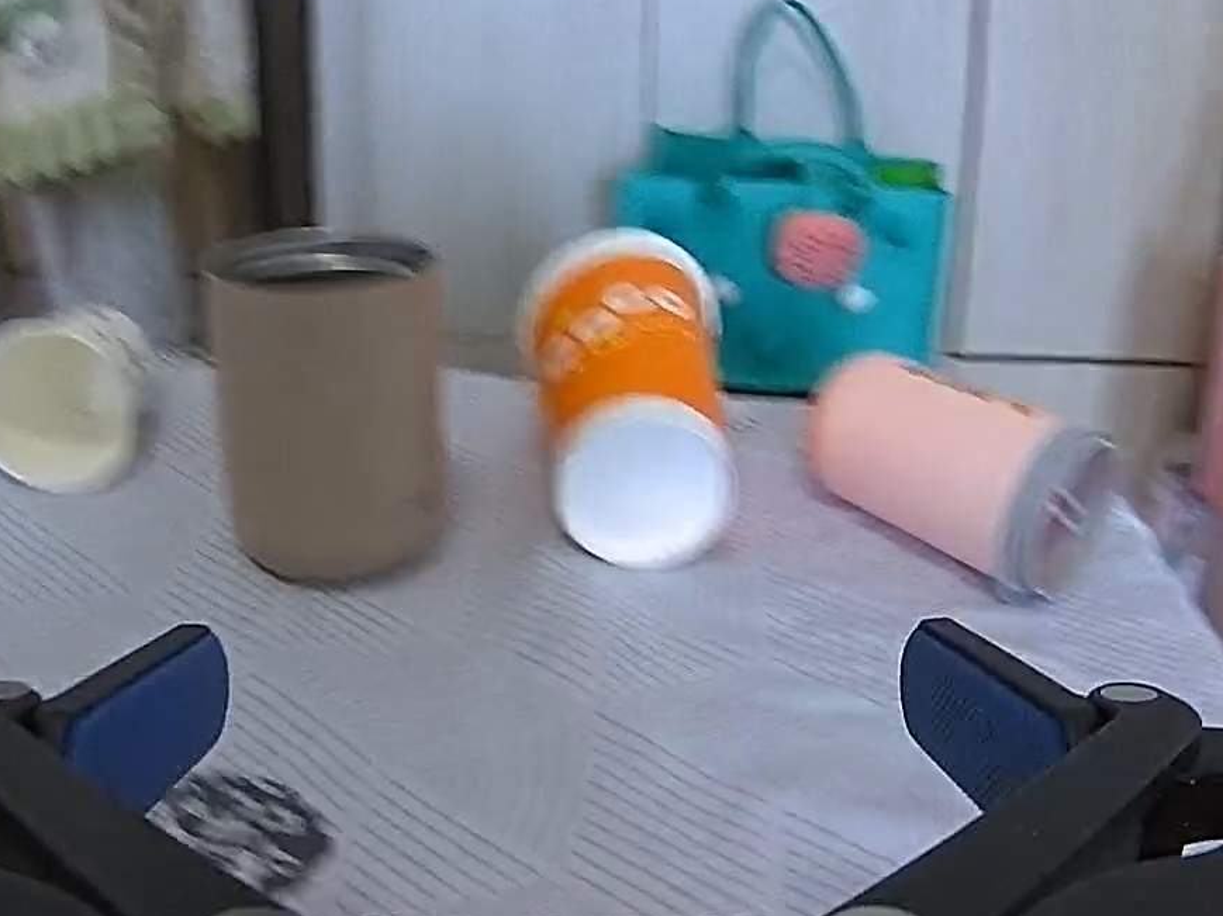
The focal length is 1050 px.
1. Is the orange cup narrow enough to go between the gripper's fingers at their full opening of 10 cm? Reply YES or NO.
YES.
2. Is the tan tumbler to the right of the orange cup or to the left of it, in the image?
left
